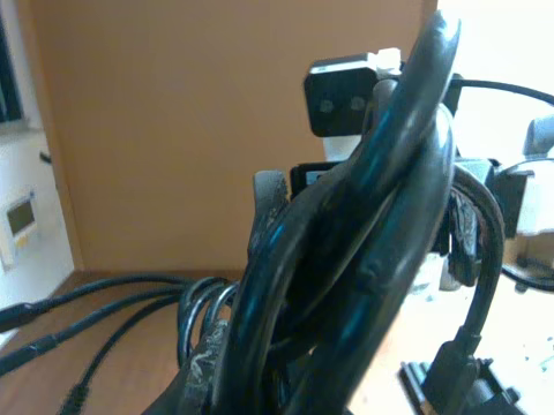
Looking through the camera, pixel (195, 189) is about 911 millimetres away.
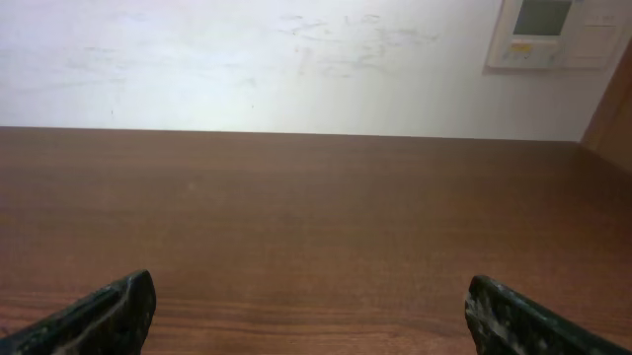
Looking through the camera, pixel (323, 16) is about 524 millimetres away.
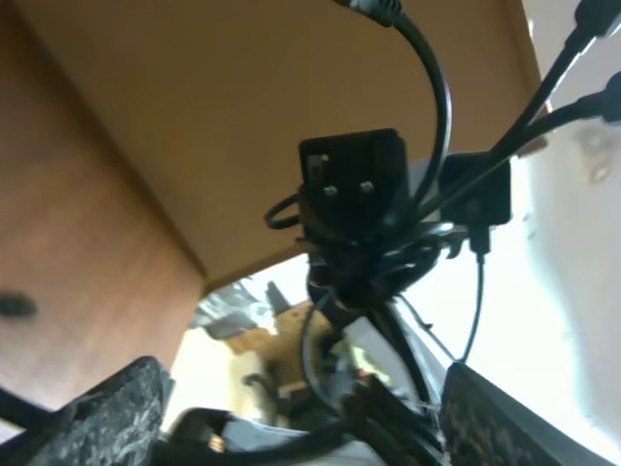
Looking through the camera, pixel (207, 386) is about 2330 millimetres away.
